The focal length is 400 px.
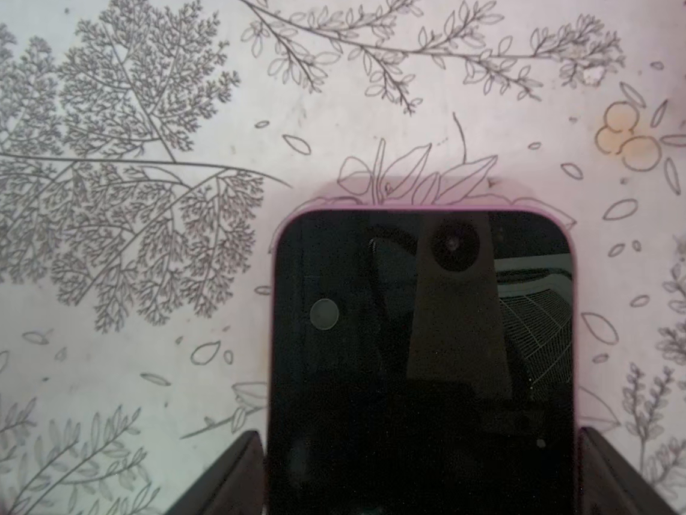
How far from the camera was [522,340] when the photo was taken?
89 mm

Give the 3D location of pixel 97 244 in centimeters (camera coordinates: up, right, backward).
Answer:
(0.4, -6.6, -12.7)

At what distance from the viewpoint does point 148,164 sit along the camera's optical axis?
123mm

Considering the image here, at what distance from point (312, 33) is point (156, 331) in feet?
0.285

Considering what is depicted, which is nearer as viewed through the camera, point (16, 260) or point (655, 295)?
point (655, 295)

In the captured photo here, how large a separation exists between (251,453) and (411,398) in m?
0.037

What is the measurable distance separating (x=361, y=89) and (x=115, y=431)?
0.108 meters

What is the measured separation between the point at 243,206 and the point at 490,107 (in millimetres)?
70

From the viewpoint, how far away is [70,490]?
0.420 ft

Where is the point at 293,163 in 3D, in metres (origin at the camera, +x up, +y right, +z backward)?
(0.024, -0.012, -0.112)

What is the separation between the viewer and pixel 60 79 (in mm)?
131

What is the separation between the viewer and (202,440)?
118 mm

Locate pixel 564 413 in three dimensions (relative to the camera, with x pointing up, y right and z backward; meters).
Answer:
(-0.033, 0.051, -0.087)

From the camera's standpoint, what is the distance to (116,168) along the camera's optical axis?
126mm

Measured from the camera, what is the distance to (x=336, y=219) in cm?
10.1

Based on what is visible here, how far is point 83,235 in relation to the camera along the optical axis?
128 millimetres

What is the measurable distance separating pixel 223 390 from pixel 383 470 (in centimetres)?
4.7

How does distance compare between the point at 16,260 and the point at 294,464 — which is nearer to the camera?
the point at 294,464

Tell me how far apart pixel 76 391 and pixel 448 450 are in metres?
0.101

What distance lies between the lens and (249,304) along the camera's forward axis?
11.5 cm

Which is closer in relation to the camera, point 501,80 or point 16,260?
point 501,80
